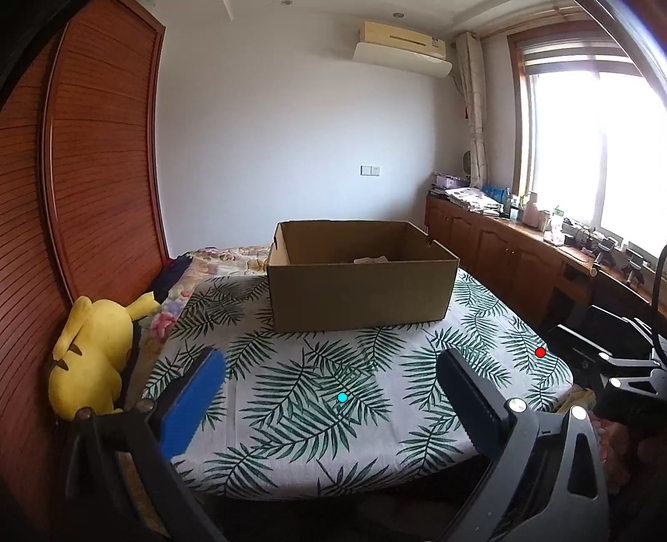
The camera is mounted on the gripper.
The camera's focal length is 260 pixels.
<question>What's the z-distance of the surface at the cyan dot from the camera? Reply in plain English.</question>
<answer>About 11.6 inches from the camera.</answer>
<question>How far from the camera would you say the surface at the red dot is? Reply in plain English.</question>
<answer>Close to 13.1 inches.</answer>
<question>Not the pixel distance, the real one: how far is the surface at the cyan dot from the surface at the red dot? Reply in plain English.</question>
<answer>I'd say 14.4 inches.</answer>
